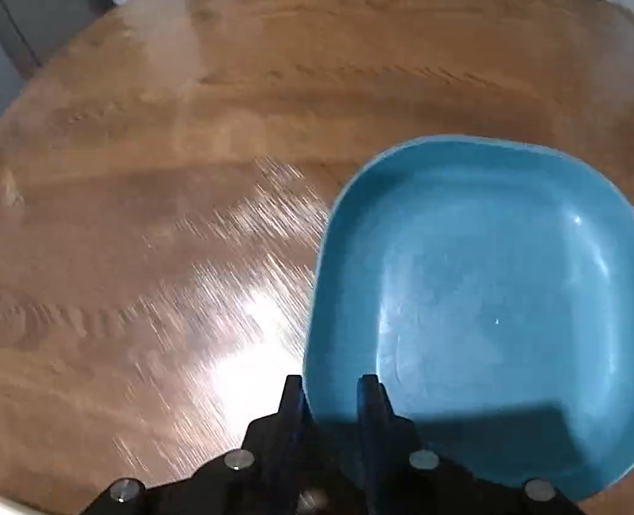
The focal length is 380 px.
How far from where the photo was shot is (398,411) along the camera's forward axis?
0.118 meters

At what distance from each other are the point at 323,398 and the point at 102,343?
10.1cm

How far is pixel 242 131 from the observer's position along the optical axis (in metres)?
0.188

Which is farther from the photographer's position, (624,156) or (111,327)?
(624,156)

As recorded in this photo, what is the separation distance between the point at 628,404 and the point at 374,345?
9.9 centimetres

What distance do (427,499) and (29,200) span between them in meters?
0.256

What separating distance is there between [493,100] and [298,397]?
19.1 cm

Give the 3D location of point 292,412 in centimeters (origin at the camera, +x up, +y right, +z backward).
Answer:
(-4.1, -0.7, -9.4)

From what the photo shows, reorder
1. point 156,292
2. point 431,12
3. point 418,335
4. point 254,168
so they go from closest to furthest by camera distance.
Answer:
1. point 418,335
2. point 156,292
3. point 254,168
4. point 431,12

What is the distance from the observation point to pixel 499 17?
0.239 meters

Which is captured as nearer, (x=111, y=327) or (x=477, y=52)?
(x=111, y=327)

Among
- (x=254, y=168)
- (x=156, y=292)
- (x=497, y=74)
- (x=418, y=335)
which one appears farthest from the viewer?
(x=497, y=74)

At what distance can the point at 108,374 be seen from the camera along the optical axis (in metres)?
0.136

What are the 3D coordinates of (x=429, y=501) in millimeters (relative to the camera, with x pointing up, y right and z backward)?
(-49, 22, -62)

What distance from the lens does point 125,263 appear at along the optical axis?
15.9cm

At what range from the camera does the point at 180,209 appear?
0.554ft

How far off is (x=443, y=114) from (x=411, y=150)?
72 mm

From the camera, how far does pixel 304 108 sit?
19.2 cm

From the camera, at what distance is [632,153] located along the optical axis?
0.171 m

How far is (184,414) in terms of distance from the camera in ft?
0.417

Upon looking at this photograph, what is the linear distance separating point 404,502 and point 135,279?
14.0 centimetres

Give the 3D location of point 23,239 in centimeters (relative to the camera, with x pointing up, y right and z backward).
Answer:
(1.5, -17.3, -17.4)
